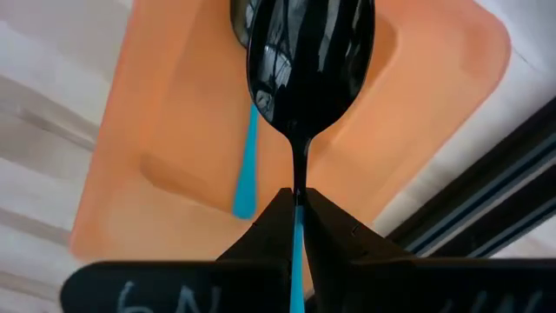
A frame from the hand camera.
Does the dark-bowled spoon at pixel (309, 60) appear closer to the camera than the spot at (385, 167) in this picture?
yes
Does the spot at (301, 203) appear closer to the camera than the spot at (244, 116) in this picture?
yes
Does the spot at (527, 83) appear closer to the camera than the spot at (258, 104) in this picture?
no
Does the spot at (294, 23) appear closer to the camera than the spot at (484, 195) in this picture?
yes
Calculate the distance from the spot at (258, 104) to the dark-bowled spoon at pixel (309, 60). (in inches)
0.8 inches
